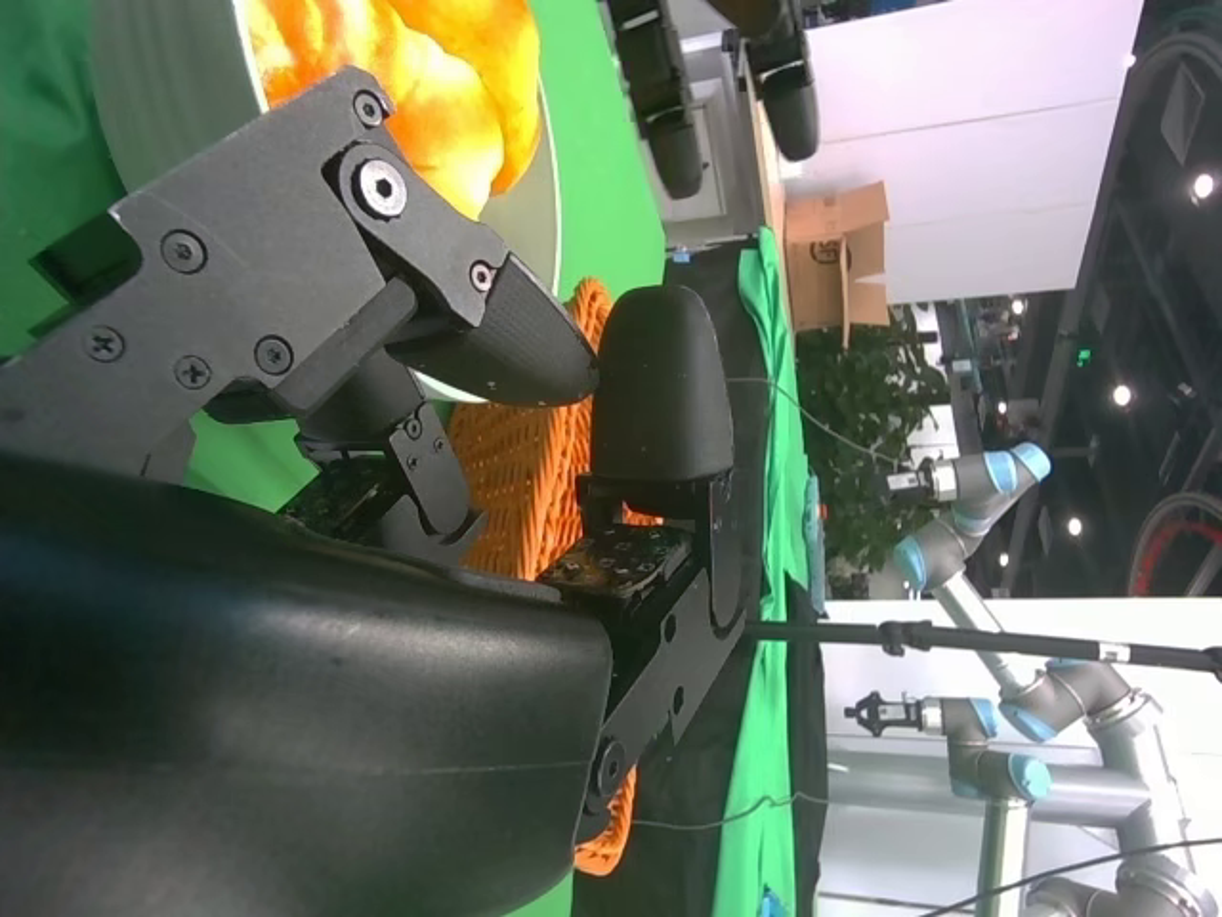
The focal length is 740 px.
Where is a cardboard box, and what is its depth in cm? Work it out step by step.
Position in the image: (833, 234)
Endpoints: (837, 195), (837, 325)
Size in pixels = 325 - 195 = 130 px
Physical size ≈ 44.4 cm
Distance from the camera = focal length · physical size / size in pixels = 740 · 44.4 / 130 = 252.7 cm
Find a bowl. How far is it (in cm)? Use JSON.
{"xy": [176, 75], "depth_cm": 18.3}
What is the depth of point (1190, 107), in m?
4.08
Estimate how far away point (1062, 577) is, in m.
5.38
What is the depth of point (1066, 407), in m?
5.66
